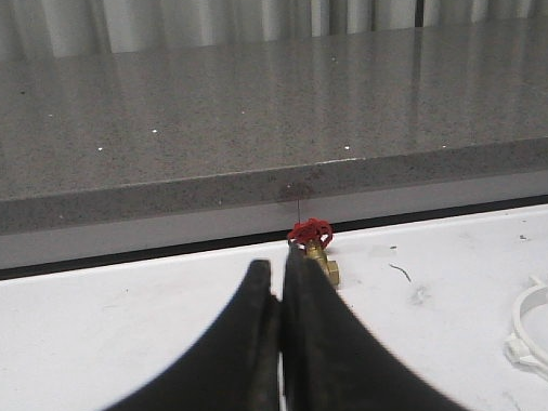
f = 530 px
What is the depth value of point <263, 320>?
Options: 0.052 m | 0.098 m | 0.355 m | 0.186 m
0.098 m
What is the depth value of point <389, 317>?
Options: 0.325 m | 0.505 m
0.505 m
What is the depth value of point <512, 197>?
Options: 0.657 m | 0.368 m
0.657 m
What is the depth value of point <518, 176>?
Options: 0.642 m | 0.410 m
0.642 m
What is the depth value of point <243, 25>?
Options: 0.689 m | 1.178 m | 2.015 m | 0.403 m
1.178 m
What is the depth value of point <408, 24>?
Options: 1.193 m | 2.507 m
1.193 m
